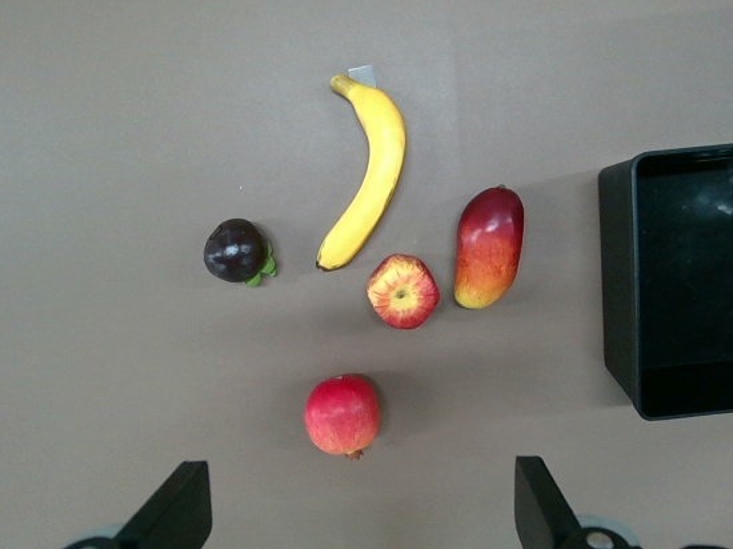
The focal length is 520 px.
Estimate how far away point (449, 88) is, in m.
0.51
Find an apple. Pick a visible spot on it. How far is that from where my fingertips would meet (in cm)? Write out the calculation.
Where the fingertips would meet: at (366, 470), depth: about 16.4 cm
Apple: at (401, 285), depth: about 48.5 cm
Ahead = object depth - fingertip depth = 48.5 - 16.4 = 32.1 cm
Right of the fingertips: about 1.3 cm
Down from the fingertips: about -5.2 cm
Straight-line distance = sqrt(ahead^2 + right^2 + down^2) = sqrt(32.1^2 + 1.3^2 + (-5.2)^2) = 32.5 cm
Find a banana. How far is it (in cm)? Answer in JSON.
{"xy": [377, 115], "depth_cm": 48.8}
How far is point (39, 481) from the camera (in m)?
0.58
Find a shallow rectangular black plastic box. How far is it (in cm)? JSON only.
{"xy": [709, 232], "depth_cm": 53.6}
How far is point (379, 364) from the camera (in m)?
0.56
